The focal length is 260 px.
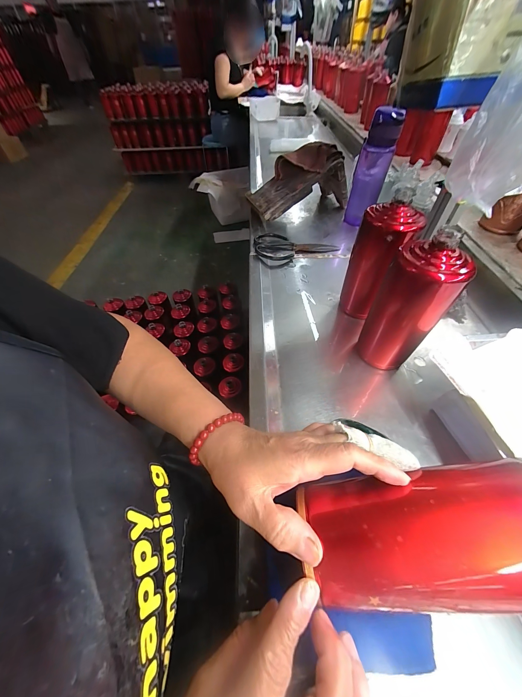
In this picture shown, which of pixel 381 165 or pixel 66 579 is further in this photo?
pixel 381 165

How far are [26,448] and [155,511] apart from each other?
0.096 meters

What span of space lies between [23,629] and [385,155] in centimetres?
83.1

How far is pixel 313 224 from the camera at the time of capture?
729mm

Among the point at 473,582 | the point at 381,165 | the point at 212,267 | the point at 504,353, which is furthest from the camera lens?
the point at 212,267

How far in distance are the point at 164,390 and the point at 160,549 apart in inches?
5.11

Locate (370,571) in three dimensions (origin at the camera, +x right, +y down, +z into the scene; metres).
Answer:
(0.073, 0.149, 0.171)

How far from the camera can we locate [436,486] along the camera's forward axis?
18.7 cm

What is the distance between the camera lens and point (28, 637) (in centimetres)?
10.1

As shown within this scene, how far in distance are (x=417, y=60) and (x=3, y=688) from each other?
66.1cm

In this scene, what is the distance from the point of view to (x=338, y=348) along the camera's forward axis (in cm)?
49.5

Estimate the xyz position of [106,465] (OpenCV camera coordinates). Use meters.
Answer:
(-0.106, 0.080, 0.175)

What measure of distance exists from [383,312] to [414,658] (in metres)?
0.322

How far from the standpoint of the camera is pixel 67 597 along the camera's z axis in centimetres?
12.1

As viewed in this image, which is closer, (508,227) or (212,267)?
(508,227)

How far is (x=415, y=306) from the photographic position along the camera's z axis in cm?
31.4

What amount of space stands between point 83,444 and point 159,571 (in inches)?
3.83

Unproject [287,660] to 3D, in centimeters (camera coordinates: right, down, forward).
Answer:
(1.5, 17.6, 14.4)

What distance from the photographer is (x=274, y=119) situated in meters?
1.507

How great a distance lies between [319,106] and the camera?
167.3 centimetres

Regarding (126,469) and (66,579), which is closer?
(66,579)

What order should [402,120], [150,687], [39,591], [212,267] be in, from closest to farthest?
[39,591]
[150,687]
[402,120]
[212,267]

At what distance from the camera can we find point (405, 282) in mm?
304
